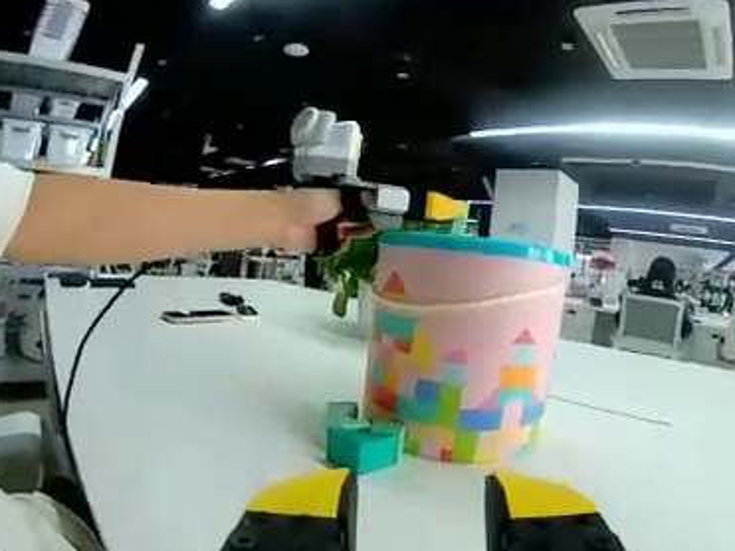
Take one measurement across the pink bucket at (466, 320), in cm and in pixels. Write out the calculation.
Physical size ~ 17.4 cm
Edge pixels: (371, 338), (552, 359)
Size in the image = sqrt((552 - 371)**2 + (359 - 338)**2) = 182 px
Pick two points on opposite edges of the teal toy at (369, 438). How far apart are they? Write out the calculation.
Physical size ~ 6.4 cm
Edge pixels: (327, 438), (403, 438)
Size in the image = 403 - 327 = 76 px
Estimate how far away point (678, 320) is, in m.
2.250
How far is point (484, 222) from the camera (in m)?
5.538
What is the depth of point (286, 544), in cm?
7.4
